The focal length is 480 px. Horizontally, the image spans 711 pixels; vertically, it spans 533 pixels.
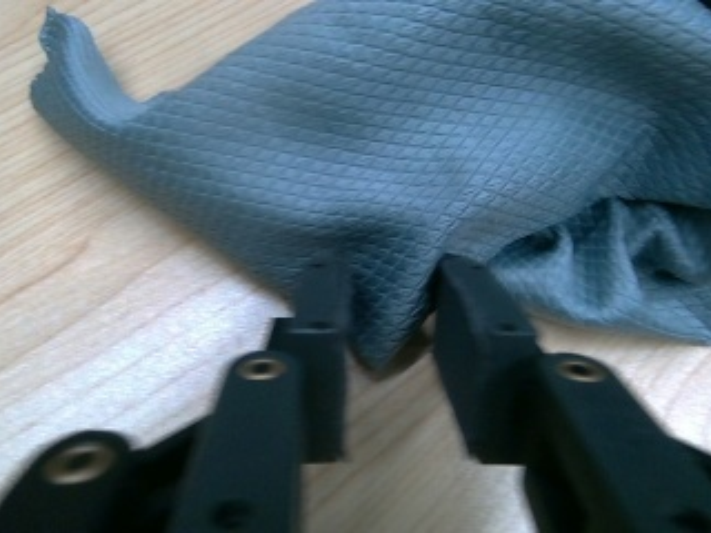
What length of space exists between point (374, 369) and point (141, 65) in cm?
11.6

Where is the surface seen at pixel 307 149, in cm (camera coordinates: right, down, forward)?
(-0.9, -2.2, 8.9)

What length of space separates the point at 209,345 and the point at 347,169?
5.2 centimetres

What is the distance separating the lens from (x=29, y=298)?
0.113 meters

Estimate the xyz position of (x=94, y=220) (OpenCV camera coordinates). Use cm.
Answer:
(-6.7, -1.2, 12.2)

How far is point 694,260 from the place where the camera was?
9.5 cm

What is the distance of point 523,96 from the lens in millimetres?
87

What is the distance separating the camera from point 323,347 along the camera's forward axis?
0.071 m

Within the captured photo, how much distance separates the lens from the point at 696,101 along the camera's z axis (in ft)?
0.275

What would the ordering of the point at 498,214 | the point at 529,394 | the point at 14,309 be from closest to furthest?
1. the point at 529,394
2. the point at 498,214
3. the point at 14,309

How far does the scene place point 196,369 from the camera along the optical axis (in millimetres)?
107

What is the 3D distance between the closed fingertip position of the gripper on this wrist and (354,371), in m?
0.019

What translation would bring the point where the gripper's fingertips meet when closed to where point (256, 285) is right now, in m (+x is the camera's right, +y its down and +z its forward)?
(-0.031, -0.003, 0.003)

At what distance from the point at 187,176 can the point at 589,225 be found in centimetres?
8.1

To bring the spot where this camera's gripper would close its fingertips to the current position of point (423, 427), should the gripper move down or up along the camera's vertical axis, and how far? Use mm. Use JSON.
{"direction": "down", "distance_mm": 27}

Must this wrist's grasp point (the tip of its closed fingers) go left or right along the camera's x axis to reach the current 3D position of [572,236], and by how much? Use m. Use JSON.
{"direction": "right", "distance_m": 0.037}

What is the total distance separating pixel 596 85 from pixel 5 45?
16.8 centimetres

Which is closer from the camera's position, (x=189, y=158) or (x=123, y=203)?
(x=189, y=158)

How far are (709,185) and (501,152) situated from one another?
38 mm

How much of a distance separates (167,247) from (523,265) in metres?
0.084

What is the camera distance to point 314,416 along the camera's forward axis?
7.3 centimetres

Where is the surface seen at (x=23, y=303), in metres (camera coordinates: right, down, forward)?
(-0.079, 0.009, 0.112)

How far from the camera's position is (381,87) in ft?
0.280

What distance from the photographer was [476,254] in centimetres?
9.5

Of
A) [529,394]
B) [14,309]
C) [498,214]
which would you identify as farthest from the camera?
[14,309]

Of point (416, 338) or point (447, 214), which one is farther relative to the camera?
point (416, 338)
